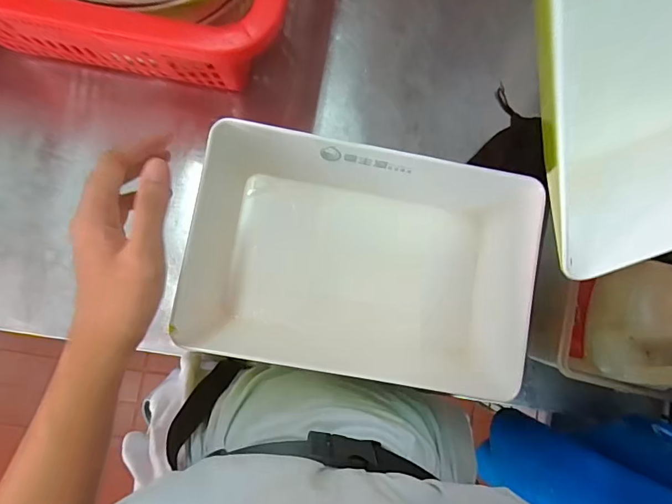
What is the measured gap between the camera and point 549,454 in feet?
1.973

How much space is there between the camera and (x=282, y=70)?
1.940 ft

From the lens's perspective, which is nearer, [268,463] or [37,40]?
[268,463]

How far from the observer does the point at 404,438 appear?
353 millimetres

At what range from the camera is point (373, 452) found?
33.2 centimetres

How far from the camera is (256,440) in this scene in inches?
13.21

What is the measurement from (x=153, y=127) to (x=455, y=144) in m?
0.391

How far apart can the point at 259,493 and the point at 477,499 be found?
0.145 m

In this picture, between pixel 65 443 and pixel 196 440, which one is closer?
pixel 65 443

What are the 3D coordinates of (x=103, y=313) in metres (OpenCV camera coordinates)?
(-0.148, 0.039, 0.278)

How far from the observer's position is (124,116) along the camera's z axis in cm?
56.0

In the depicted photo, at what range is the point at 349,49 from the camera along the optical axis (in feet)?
1.914

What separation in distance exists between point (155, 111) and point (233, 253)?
0.856 ft

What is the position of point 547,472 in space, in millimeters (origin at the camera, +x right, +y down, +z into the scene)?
(281, 293, 580)

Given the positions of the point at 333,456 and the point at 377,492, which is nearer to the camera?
the point at 377,492

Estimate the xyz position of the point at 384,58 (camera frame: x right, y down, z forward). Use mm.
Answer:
(65, -260, 588)

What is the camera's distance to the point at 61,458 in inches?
10.75

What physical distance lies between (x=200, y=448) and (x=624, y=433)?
0.508 m

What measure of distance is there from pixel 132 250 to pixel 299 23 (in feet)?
1.486

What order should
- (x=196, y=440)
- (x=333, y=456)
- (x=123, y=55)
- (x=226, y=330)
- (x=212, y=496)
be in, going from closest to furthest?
1. (x=212, y=496)
2. (x=333, y=456)
3. (x=196, y=440)
4. (x=226, y=330)
5. (x=123, y=55)

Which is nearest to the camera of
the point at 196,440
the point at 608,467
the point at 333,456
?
the point at 333,456

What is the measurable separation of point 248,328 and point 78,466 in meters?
0.181

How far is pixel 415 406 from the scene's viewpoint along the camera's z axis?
42.8 centimetres
